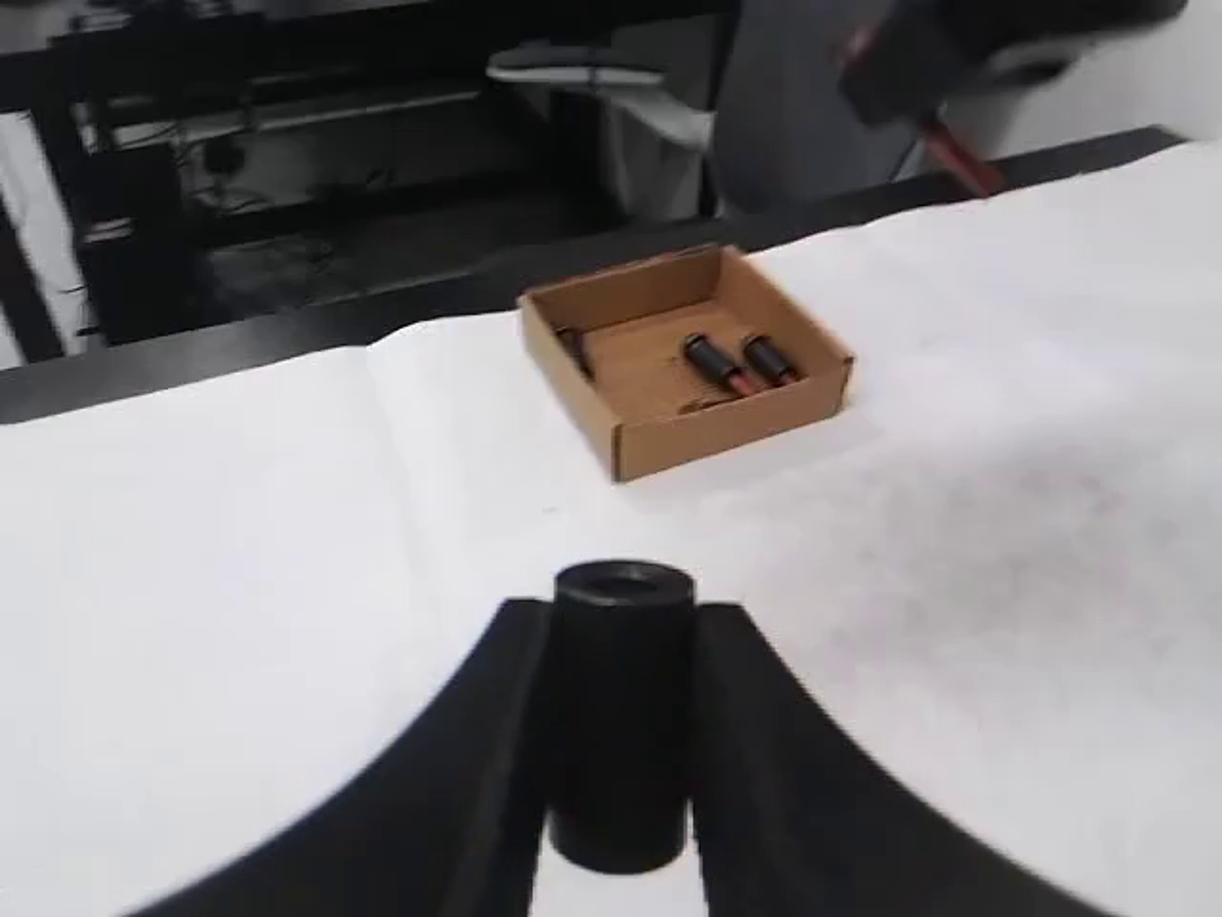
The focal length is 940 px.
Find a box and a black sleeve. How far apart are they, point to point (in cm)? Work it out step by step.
Box: pixel (736, 436), depth ≈ 53.8 cm
Black sleeve: pixel (621, 734), depth ≈ 10.7 cm
Difference in the image plane ≈ 7.4 cm
Depth difference = 53.8 - 10.7 = 43.1 cm
Straight-line distance = √(difference in the image plane² + depth difference²) = √(7.4² + 43.1²) = 43.7 cm
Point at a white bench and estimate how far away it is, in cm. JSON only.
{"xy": [993, 575], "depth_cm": 46.8}
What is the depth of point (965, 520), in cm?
49.8
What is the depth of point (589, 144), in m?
2.272
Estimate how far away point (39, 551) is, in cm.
48.6
